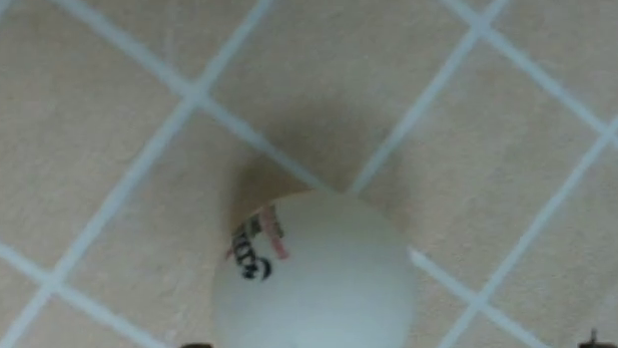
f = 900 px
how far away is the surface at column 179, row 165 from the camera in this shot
Roughly 19.0 centimeters.
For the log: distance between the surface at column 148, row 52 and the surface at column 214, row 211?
Roughly 3.5 centimeters.
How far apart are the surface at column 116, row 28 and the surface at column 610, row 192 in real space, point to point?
Roughly 11.3 centimeters.
